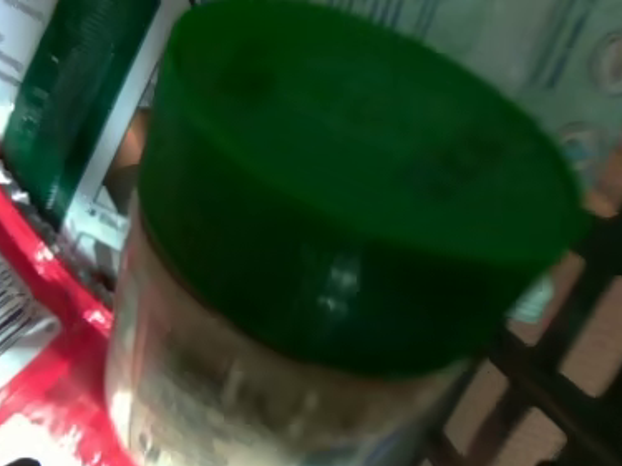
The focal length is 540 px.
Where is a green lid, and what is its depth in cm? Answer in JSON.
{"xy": [355, 257], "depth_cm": 6.3}
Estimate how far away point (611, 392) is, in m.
0.114
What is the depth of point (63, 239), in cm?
13.6
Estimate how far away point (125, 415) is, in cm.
10.7
